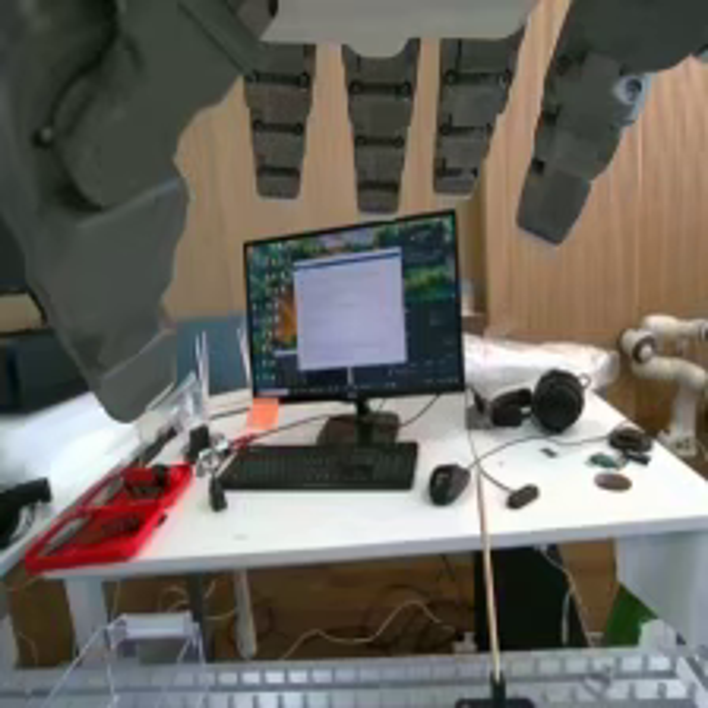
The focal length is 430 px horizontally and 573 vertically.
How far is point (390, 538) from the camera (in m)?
0.73
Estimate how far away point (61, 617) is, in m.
1.88
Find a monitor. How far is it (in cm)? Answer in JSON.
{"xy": [355, 308], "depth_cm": 106.9}
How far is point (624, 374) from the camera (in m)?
2.54
